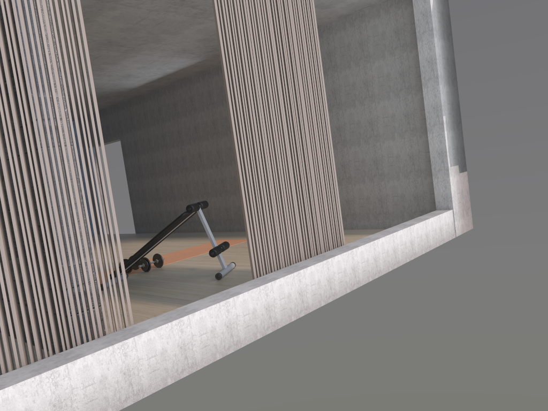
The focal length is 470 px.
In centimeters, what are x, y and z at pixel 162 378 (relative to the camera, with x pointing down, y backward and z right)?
(88, -242, -57)

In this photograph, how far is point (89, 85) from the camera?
788cm

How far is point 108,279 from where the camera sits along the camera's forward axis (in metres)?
2.45

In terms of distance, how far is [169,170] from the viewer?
360 inches

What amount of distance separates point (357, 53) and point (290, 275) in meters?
3.86

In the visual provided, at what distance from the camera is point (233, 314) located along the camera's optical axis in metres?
2.79

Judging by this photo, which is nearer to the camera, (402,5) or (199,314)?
(199,314)

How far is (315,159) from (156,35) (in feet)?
10.2

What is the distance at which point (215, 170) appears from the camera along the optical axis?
8227 millimetres

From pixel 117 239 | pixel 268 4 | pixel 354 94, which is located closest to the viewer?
pixel 117 239

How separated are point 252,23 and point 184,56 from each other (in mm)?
3873

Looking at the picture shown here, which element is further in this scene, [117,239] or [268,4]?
[268,4]

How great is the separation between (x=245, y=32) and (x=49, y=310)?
7.10 feet

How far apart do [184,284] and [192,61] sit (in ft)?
13.3

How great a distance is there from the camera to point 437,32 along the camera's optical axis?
5129 millimetres

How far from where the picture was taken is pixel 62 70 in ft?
7.65

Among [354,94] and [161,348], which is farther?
[354,94]

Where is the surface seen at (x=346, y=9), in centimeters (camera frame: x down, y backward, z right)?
(-238, -577, 88)

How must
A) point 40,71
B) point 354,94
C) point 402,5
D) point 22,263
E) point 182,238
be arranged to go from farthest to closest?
point 182,238 → point 354,94 → point 402,5 → point 40,71 → point 22,263

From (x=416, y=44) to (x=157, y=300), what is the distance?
4.05m

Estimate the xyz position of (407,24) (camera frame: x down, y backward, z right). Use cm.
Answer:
(-212, -556, 156)

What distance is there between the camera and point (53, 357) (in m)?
2.18

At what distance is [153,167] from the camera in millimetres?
9462
